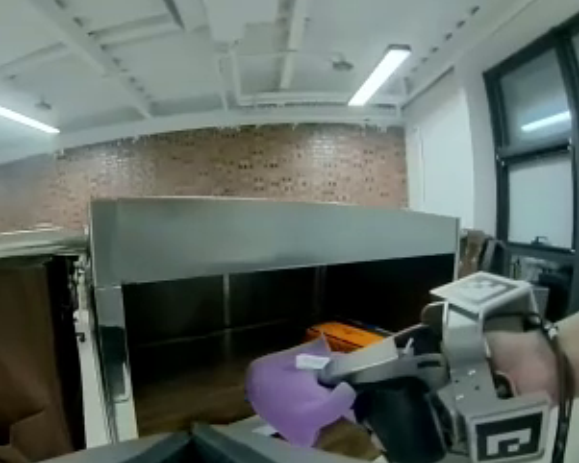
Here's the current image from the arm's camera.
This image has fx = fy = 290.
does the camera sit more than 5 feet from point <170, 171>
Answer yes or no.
Yes
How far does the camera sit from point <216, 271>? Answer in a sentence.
From where the picture was taken, point <216, 271> is about 0.9 feet away.
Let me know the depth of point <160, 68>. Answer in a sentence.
Relative to the camera, point <160, 68> sits at a depth of 9.3 feet.
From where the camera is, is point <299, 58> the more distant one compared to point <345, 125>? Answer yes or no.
No
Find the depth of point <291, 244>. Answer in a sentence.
The distance from the camera to point <291, 244> is 1.1 feet.
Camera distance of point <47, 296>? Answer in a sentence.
The range from the camera to point <47, 296> is 0.6 feet.
